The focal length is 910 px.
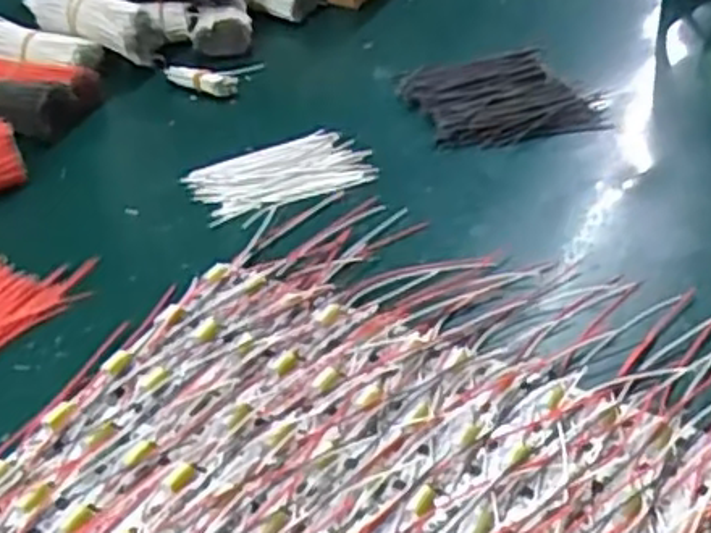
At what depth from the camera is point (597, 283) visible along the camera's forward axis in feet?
1.41

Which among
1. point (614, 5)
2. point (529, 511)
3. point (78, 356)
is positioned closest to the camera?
point (529, 511)

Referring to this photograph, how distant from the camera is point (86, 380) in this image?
0.41 metres

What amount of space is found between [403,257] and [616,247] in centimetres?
10.7

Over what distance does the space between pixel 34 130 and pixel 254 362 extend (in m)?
0.26

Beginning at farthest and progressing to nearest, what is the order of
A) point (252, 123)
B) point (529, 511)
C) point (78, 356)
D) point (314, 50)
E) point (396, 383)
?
point (314, 50), point (252, 123), point (78, 356), point (396, 383), point (529, 511)

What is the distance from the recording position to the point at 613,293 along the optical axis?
1.400ft

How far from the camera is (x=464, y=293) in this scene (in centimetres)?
43.4

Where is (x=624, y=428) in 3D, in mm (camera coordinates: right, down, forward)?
(107, 64, 357)

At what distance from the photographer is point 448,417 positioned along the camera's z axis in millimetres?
370

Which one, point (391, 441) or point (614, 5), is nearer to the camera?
point (391, 441)

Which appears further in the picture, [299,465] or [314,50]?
[314,50]

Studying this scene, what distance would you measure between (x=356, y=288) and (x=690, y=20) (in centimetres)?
36.6

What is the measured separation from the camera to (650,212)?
47.1cm

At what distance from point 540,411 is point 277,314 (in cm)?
13.2

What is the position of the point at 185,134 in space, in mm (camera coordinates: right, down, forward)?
(-107, -83, 580)

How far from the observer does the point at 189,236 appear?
494 millimetres

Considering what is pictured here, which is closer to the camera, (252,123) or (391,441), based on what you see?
(391,441)

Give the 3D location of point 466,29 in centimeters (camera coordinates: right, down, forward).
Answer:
(8.2, -17.6, 67.6)

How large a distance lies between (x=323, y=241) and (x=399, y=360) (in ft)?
0.33

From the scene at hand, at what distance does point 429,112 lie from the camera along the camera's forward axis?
557mm

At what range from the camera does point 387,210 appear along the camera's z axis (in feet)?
1.61

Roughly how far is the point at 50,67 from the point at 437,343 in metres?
0.36
